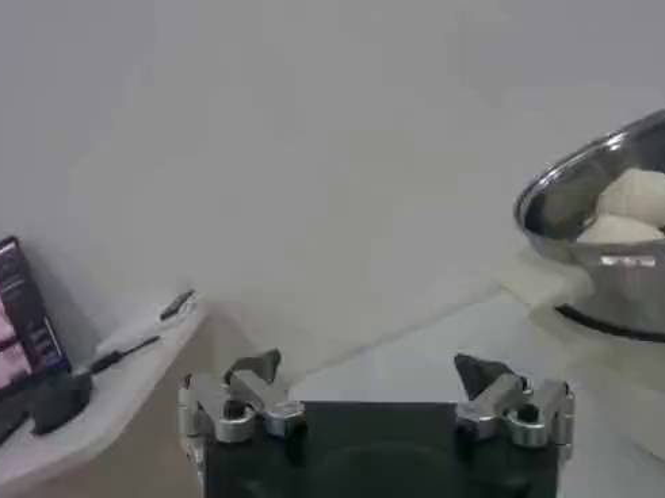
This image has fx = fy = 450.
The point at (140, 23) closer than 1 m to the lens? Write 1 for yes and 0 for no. 1
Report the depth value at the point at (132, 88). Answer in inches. 27.5 in.
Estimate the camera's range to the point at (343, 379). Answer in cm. 73.7 cm.
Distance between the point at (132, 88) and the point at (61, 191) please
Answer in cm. 21.7 cm.
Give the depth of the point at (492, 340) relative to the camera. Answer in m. 0.623 m.
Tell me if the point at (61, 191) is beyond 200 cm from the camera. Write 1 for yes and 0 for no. 0
